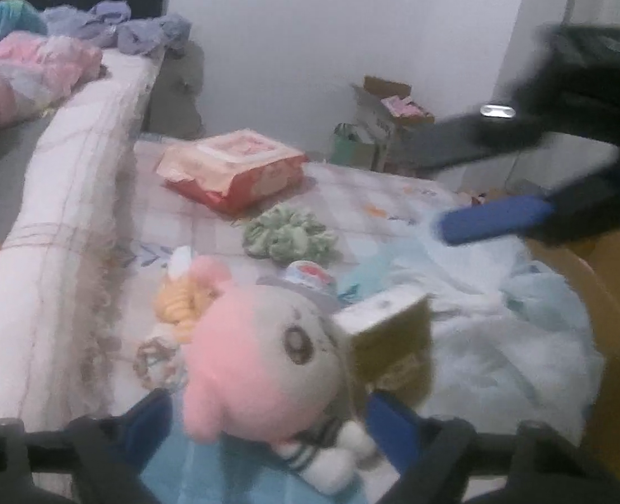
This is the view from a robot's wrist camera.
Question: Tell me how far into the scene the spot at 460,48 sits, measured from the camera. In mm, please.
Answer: It's 1680mm away.

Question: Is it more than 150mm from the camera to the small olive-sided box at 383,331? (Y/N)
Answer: Y.

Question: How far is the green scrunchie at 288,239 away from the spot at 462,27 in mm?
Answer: The distance is about 1793mm.

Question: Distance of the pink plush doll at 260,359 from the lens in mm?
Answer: Estimated at 192mm.

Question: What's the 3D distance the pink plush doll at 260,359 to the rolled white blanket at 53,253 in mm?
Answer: The distance is about 173mm.

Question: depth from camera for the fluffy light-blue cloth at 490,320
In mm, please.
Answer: 254mm or so.

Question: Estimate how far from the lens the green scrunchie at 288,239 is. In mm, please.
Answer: Maybe 396mm.

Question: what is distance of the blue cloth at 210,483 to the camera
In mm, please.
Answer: Around 192mm.

